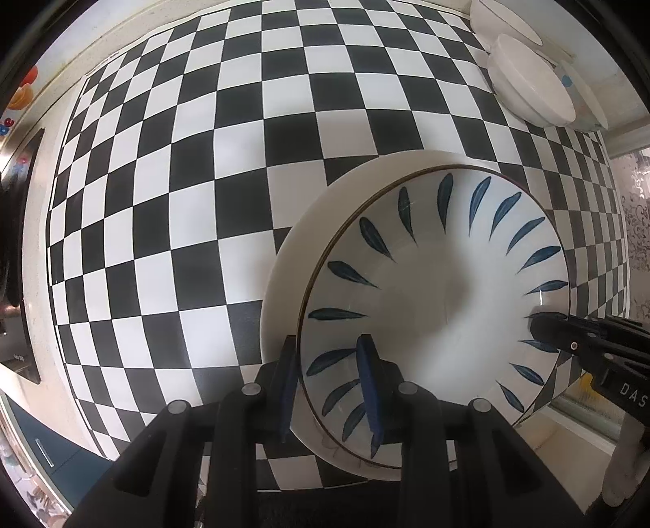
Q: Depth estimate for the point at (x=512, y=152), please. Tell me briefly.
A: The point at (x=512, y=152) sits 17.0 cm from the camera.
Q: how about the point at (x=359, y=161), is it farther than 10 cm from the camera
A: Yes.
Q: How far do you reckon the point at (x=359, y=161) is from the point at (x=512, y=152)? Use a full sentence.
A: The vector from the point at (x=359, y=161) to the point at (x=512, y=152) has a length of 16.7 cm.
